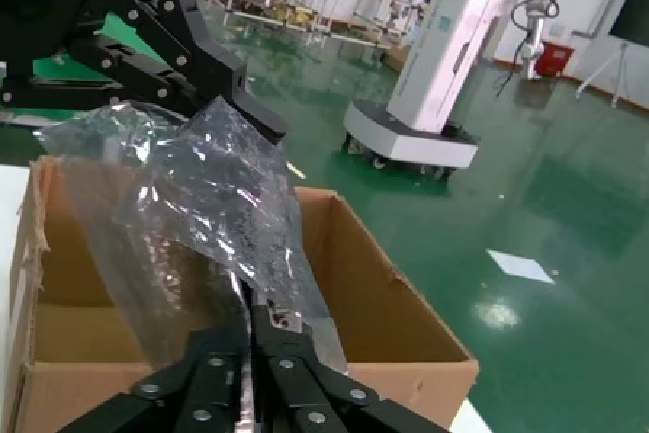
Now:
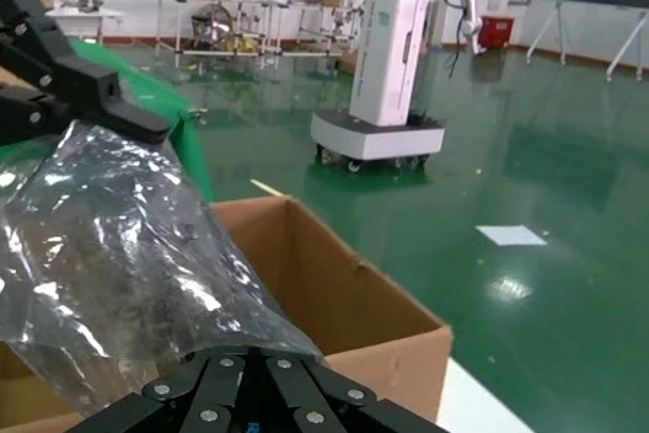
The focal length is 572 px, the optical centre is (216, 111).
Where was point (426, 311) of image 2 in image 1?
[456, 341]
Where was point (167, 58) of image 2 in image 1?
[216, 14]
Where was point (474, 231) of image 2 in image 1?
[483, 254]
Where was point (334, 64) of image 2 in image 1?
[380, 56]
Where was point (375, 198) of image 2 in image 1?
[392, 199]
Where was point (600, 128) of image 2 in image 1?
[635, 180]
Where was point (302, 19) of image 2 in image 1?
[358, 4]
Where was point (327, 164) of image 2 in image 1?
[352, 155]
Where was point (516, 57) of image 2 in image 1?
[565, 89]
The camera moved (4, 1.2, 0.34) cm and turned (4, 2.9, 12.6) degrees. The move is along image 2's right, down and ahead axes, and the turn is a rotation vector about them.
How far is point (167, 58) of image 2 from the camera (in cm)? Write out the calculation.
In image 1: (216, 14)
Lens distortion: small
With the camera's turn undone = (216, 14) rotated by (-4, -2.9, -12.6) degrees = (171, 60)
Disparity in x = 171 - 167 = 4 px, too small to triangulate
Depth by eye ~ 594.8 cm
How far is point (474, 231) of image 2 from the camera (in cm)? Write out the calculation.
In image 1: (483, 254)
Lens distortion: small
With the camera's turn undone = (483, 254) rotated by (-4, -2.9, -12.6) degrees = (481, 234)
Disparity in x = 481 - 474 = 7 px, too small to triangulate
Depth by eye ~ 262.9 cm
